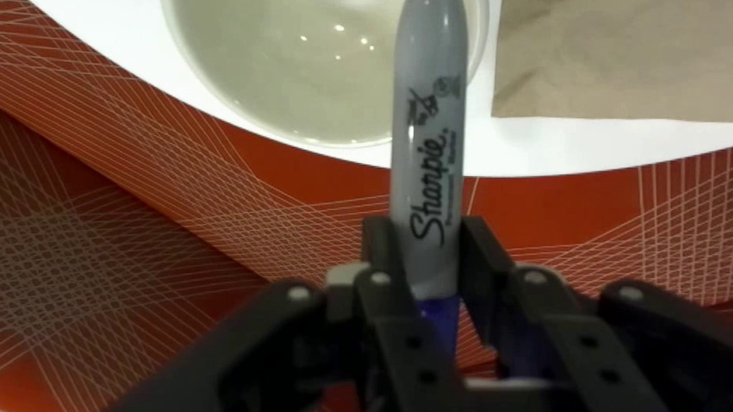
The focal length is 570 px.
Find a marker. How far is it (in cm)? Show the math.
Pixel: (429, 51)
Endpoints: (391, 166), (461, 168)
Apparent size = √((461 − 391)² + (168 − 166)²) = 70 px
Actual size ≈ 1.9 cm
Distance = focal length × actual size / apparent size = 570 × 1.9 / 70 = 15.5 cm
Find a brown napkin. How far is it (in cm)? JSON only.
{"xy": [658, 5], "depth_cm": 24.2}
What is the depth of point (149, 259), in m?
0.902
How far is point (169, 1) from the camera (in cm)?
22.7
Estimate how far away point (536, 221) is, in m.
0.746
